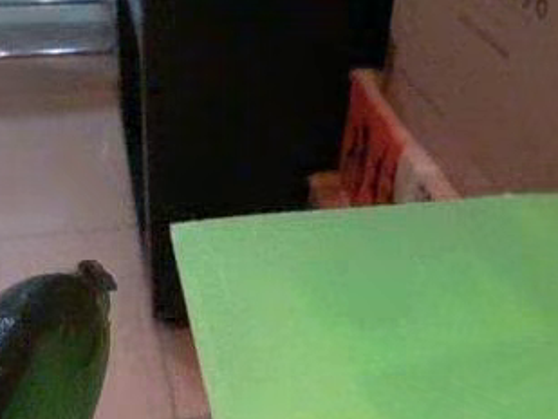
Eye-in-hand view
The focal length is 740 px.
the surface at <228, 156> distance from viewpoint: 95.7 cm
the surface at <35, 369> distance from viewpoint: 7.7 cm
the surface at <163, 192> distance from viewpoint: 96.5 cm
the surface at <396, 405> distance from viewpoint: 36.7 cm
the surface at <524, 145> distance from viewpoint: 60.6 cm
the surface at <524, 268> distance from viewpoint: 46.6 cm
